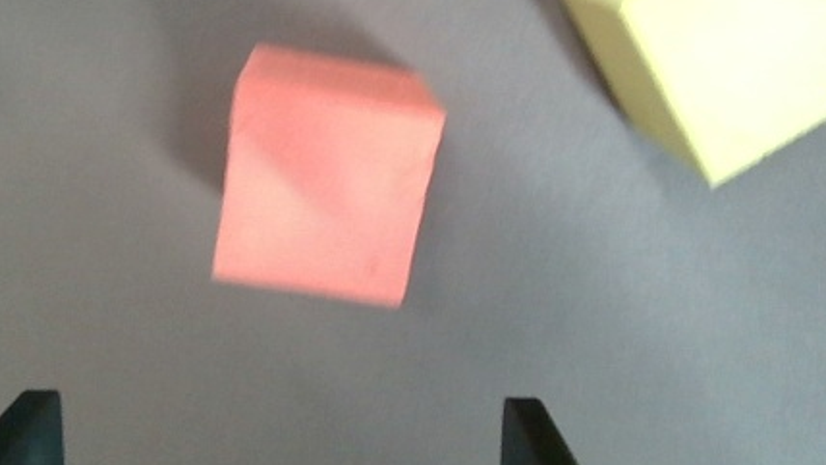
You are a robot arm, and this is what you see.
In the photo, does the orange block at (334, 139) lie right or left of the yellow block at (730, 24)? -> left
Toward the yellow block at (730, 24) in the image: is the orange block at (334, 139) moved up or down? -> up
